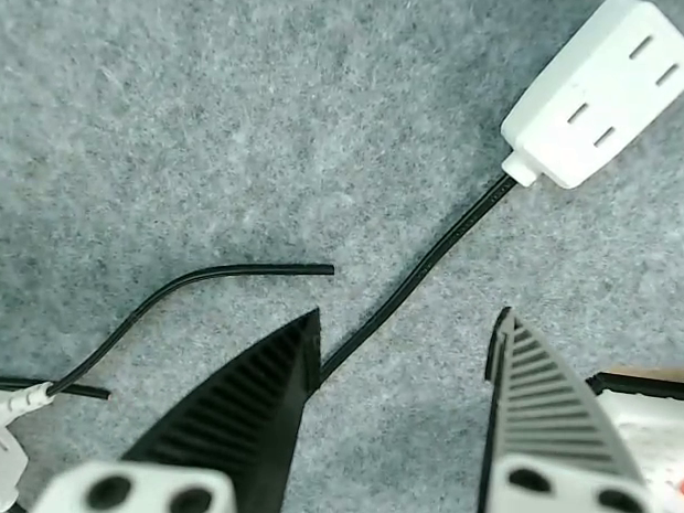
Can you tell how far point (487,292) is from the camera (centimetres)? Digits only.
19
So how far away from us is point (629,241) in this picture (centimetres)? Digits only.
18
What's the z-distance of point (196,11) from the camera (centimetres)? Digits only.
14
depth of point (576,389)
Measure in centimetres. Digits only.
9
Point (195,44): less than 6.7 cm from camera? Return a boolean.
false
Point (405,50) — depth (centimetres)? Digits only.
15
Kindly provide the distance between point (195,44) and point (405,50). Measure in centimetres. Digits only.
6
